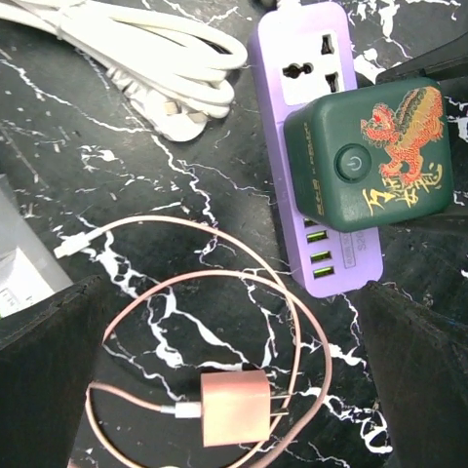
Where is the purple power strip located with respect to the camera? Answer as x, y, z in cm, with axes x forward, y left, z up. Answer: (24.1, -6.6, -0.6)
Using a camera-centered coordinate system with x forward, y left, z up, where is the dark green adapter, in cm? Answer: (16.7, -5.2, 3.7)
